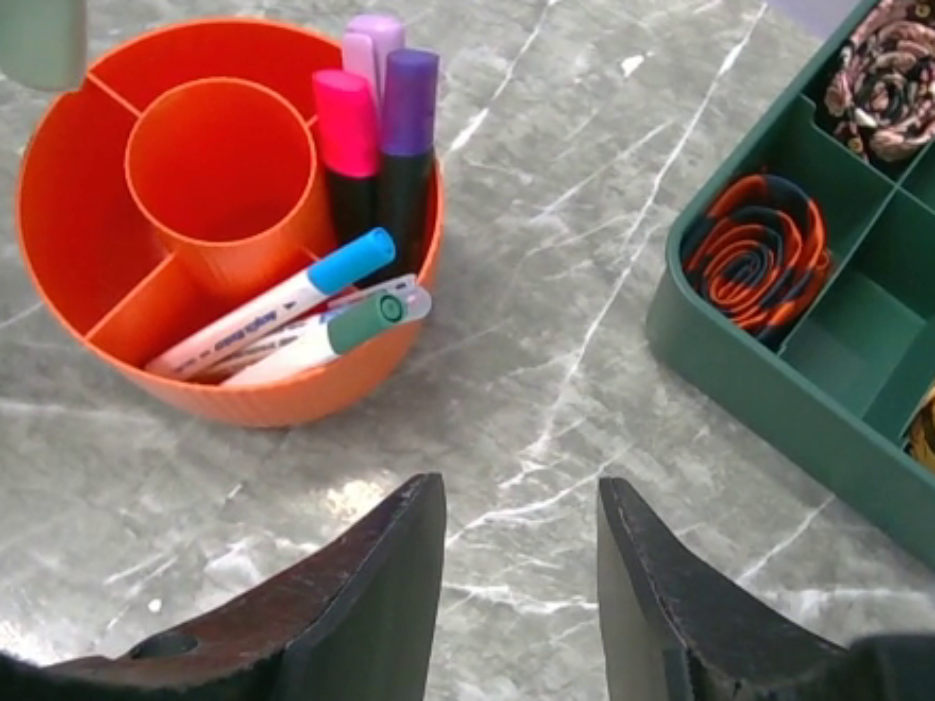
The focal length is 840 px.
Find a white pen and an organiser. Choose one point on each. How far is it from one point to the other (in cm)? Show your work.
White pen: pixel (370, 249), depth ≈ 28.1 cm
Organiser: pixel (205, 58), depth ≈ 32.6 cm
Difference across the image ≈ 11.2 cm
Depth difference = 32.6 − 28.1 = 4.5 cm
Straight-line distance = √(difference across the image² + depth difference²) = √(11.2² + 4.5²) = 12.1 cm
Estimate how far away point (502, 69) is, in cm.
44.5
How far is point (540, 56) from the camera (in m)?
0.450
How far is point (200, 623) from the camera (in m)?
0.085
